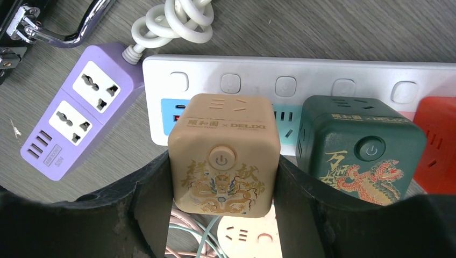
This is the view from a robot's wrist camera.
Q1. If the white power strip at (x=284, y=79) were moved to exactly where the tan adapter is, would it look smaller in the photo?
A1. no

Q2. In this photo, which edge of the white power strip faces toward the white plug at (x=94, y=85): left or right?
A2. left

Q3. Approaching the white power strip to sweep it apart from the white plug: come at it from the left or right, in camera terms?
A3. left

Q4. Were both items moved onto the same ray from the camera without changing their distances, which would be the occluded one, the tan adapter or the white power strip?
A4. the white power strip

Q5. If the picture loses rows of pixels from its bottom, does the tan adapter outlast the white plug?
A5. no

